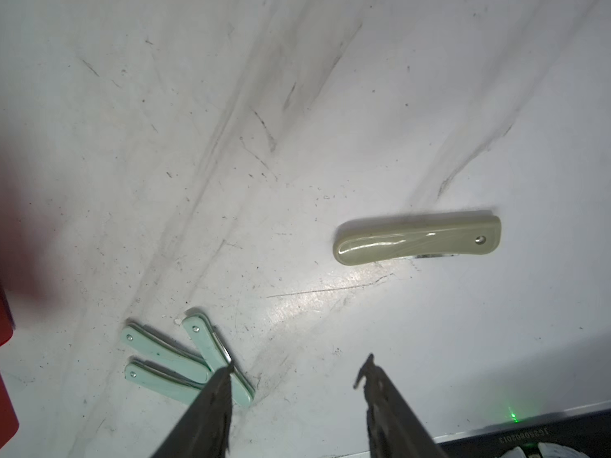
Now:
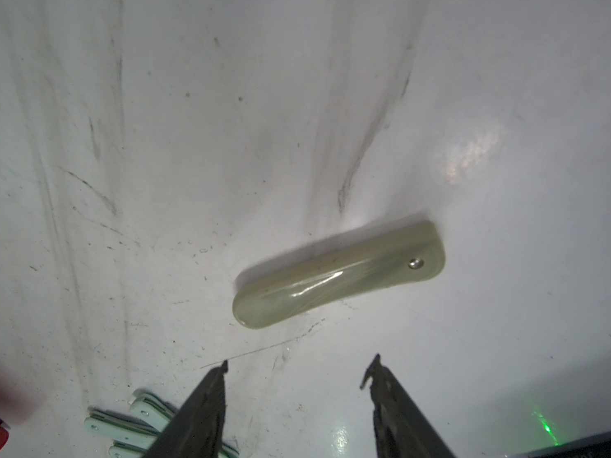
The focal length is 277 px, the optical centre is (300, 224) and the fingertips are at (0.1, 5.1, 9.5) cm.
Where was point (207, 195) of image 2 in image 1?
[351, 158]
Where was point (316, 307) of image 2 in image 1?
[399, 258]
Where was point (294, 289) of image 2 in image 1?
[391, 238]
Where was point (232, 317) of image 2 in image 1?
[323, 255]
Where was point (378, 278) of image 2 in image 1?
[452, 244]
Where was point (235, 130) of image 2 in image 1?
[393, 122]
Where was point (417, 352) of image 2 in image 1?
[449, 316]
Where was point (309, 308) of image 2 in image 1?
[394, 257]
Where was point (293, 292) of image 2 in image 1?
[389, 241]
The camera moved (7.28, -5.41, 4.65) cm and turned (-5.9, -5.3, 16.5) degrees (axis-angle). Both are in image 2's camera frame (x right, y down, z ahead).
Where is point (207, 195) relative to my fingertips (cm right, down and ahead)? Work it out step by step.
Same point in image 1: (351, 158)
Lens distortion: small
With the camera's turn undone = (351, 158) rotated by (5.9, 5.3, -16.5) degrees = (353, 109)
Disparity in x = 353 - 207 = 146 px
Pixels from centre = 353 - 300 = 53 px
Depth = (focal length * move right - pixels from centre * move ahead) / disparity = (277 * 7.28 - 53 * 4.65) / 146 = (2016.56 - 246.45) / 146 = 1770.11 / 146 = 12.1 cm
Right of the camera = (x - centre x) * depth / focal length = (207 - 300) * 12.1 / 277 = -4.1 cm
Down from the camera = (y - centre y) * depth / focal length = (195 - 224) * 12.1 / 277 = -1.3 cm
Offset = (right, down, depth) - fingertips = (-4.1, -1.3, 12.1) - (0.1, 5.1, 9.5) = (-4.2, -6.4, 2.6) cm
Between the fingers? no
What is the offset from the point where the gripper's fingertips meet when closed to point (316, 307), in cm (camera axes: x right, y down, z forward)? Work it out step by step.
Same point in image 1: (399, 258)
Lens distortion: small
With the camera's turn undone = (399, 258) rotated by (5.9, 5.3, -16.5) degrees = (430, 196)
Disparity in x = 430 - 316 = 114 px
Pixels from centre = 430 - 300 = 130 px
Depth = (focal length * move right - pixels from centre * move ahead) / disparity = (277 * 7.28 - 130 * 4.65) / 114 = (2016.56 - 604.5) / 114 = 1412.06 / 114 = 12.4 cm
Right of the camera ~ 0.7 cm
Down from the camera ~ 3.5 cm
Offset = (right, down, depth) - fingertips = (0.7, 3.5, 12.4) - (0.1, 5.1, 9.5) = (0.6, -1.6, 2.9) cm
Between the fingers? no
